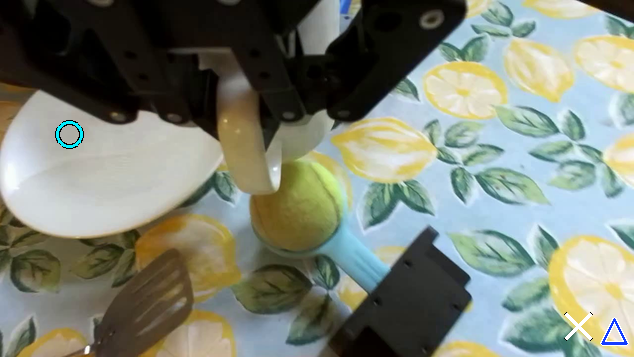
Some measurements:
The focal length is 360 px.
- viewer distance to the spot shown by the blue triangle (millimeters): 245
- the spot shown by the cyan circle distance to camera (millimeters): 353
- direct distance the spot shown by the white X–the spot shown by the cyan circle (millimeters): 455
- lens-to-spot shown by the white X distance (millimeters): 248
